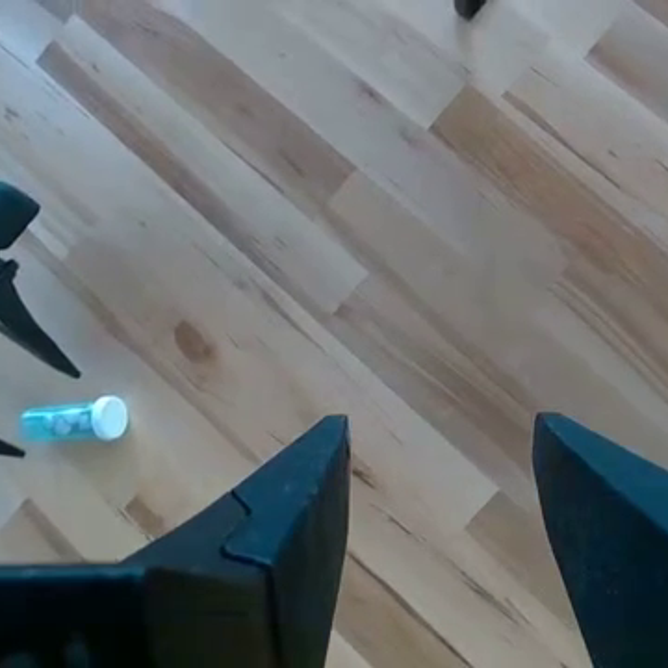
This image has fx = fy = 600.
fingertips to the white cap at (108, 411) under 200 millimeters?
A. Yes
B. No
B
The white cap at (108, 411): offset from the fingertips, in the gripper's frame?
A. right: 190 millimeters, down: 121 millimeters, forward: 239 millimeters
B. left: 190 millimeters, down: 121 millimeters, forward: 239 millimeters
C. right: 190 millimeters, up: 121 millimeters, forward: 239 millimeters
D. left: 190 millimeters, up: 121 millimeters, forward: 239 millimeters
B
